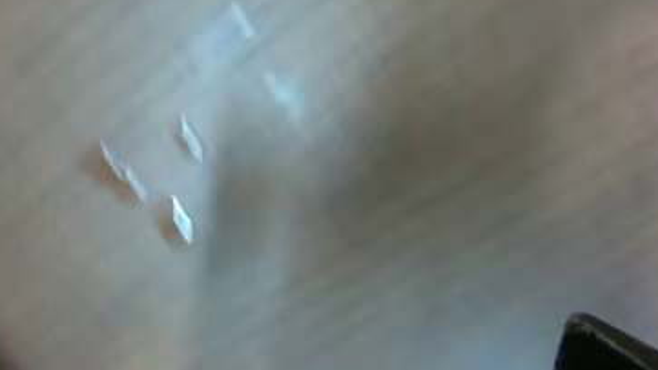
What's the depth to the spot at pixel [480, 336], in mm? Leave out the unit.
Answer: 219
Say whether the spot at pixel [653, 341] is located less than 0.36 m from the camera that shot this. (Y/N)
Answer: Y
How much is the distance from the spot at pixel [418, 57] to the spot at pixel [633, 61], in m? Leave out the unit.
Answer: 0.070
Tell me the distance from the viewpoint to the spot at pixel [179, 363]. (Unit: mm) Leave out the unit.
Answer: 223
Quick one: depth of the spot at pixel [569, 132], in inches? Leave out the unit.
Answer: 8.1
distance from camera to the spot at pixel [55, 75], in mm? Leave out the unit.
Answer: 207
